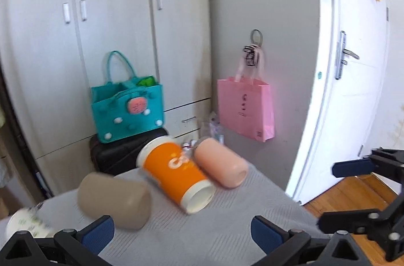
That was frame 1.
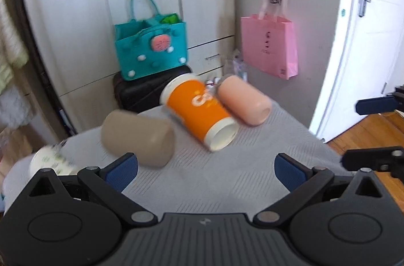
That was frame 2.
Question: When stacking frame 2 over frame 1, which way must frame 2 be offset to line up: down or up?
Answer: down

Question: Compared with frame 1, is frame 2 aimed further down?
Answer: yes

